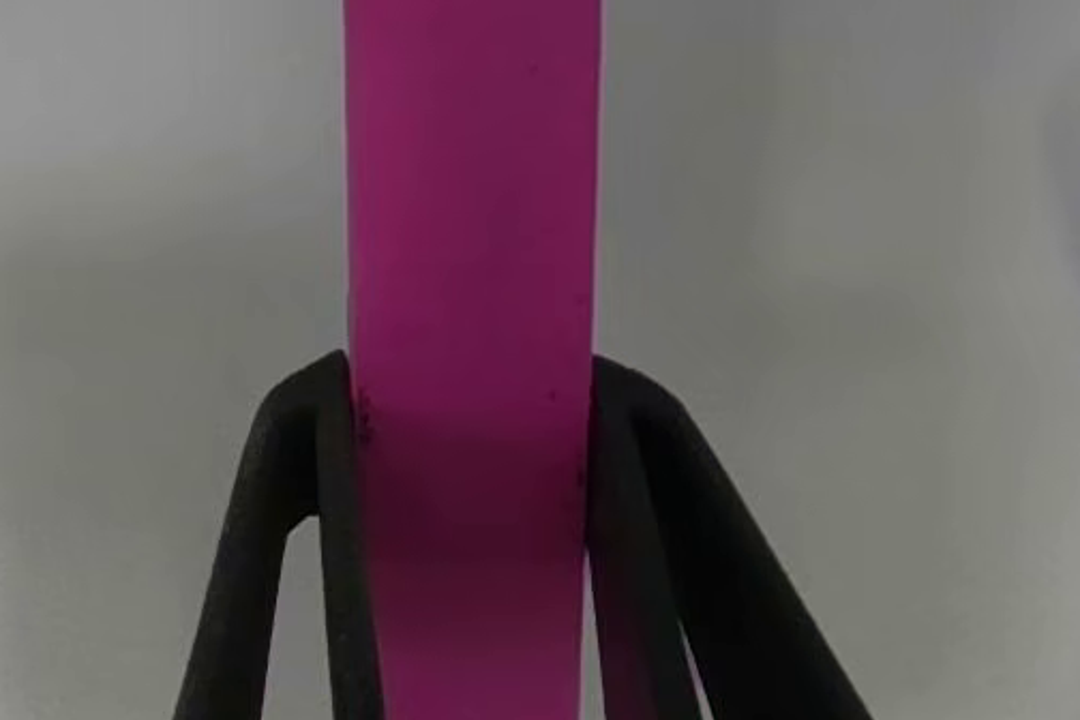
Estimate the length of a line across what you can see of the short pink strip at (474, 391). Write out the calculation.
Physical span ≈ 2.0 cm
Opposite edges: (352, 391), (590, 391)
Span in the image = 590 - 352 = 238 px
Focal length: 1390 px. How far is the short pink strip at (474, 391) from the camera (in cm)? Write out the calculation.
Distance from the camera = focal length × physical span / span in the image = 1390 × 2.0 / 238 = 11.7 cm
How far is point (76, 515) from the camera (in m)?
0.15
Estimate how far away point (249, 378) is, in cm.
14.6
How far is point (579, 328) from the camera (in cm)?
11.5
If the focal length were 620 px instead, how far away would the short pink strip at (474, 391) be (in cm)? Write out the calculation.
Distance from the camera = focal length × physical span / span in the image = 620 × 2.0 / 238 = 5.2 cm
